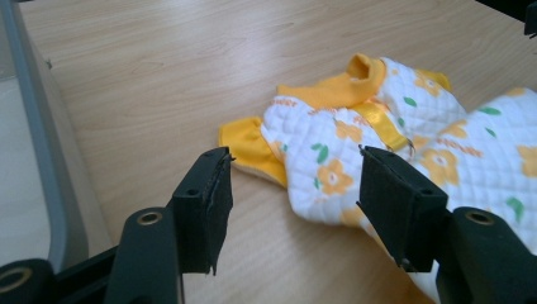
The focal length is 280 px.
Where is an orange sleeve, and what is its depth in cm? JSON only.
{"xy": [250, 142], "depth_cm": 21.1}
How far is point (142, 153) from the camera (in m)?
0.211
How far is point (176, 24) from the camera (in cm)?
32.2
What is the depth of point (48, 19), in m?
0.307
